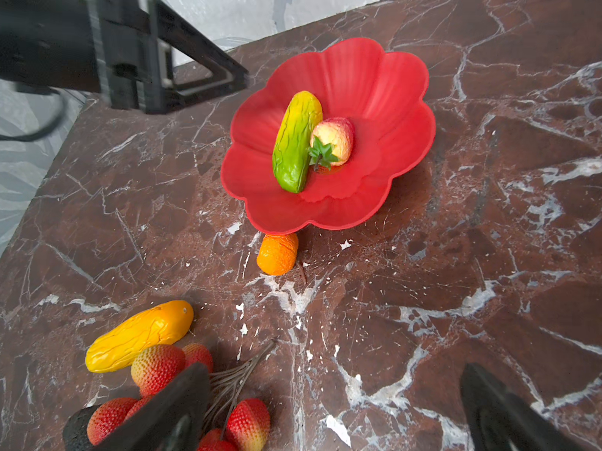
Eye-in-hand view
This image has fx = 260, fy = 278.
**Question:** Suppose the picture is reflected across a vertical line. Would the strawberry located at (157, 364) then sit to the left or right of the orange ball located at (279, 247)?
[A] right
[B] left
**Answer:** A

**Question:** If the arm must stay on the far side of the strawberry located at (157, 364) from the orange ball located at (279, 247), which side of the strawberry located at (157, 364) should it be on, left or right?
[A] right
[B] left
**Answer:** B

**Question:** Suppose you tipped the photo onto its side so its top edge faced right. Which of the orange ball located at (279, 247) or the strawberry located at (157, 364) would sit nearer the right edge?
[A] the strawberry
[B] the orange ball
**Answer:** B

